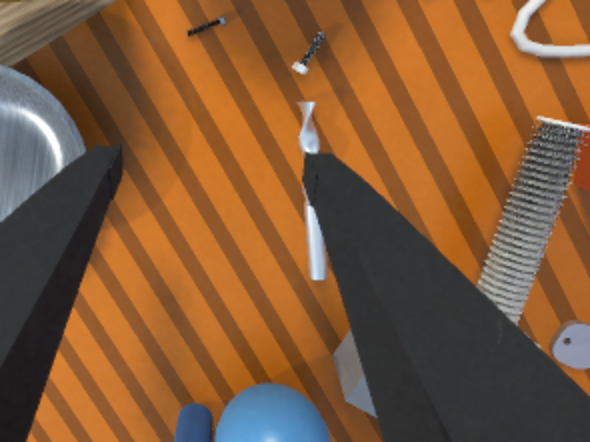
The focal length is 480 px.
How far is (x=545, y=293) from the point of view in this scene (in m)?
0.28

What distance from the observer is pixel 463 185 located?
25.2cm

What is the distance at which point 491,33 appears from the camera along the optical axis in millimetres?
227

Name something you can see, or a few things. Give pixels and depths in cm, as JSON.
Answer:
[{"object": "bolt", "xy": [207, 27], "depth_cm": 20.8}]

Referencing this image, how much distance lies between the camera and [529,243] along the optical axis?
0.23 meters
